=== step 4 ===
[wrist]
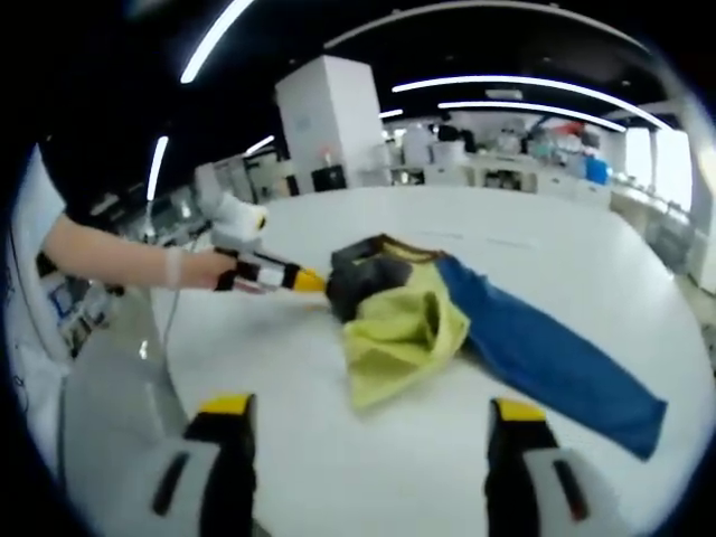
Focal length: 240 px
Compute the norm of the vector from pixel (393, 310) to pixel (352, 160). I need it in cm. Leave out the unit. 279.2
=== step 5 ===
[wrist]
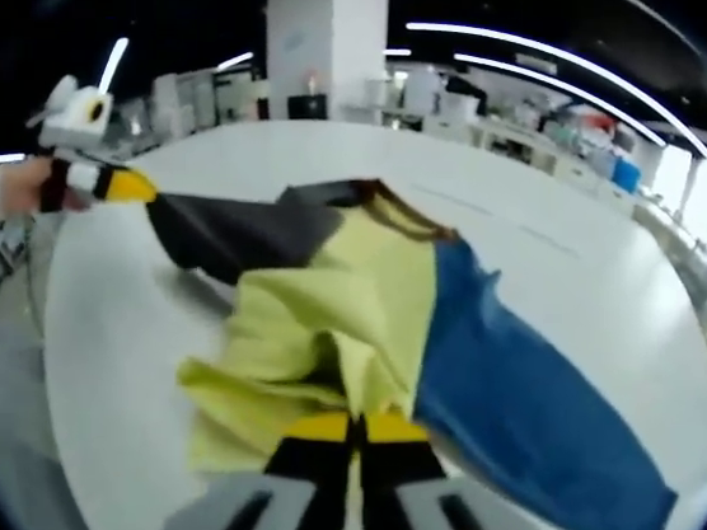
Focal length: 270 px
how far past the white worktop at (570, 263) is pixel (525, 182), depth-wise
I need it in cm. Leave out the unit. 27.7
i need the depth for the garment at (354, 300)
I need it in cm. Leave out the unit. 16.6
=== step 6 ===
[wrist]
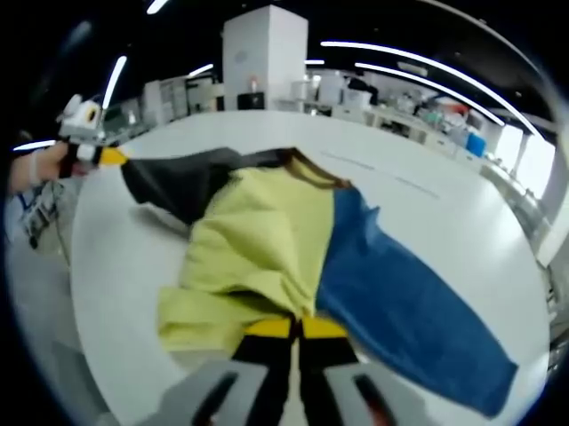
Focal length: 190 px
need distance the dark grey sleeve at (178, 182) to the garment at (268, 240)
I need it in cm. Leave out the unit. 15.3
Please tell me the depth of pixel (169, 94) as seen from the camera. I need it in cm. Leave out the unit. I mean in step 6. 344.4
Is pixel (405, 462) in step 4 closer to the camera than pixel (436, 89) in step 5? Yes
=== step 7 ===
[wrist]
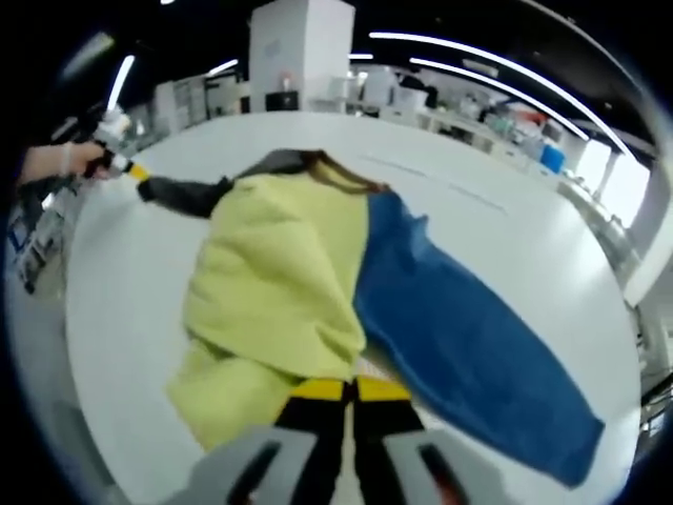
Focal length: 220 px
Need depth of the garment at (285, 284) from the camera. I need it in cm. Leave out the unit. 13.8
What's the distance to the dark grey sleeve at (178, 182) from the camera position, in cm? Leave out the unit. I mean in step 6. 20.0
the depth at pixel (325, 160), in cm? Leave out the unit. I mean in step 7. 31.2
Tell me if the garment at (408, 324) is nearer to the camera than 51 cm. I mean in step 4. Yes
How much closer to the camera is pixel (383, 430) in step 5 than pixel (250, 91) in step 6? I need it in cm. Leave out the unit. 198.7
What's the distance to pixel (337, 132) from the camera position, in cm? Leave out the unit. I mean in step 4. 230.4
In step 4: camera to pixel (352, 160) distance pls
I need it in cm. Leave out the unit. 254.8
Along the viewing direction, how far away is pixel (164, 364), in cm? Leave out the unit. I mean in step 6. 9.9
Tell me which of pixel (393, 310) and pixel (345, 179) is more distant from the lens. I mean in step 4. pixel (345, 179)
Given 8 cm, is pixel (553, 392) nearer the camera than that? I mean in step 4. No
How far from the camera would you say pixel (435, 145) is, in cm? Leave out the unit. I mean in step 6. 149.3
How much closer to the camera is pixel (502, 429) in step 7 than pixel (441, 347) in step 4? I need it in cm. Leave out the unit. 10.9
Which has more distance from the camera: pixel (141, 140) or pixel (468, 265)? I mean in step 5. pixel (141, 140)
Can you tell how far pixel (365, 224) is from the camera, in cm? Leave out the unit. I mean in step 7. 22.4
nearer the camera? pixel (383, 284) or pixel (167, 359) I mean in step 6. pixel (167, 359)
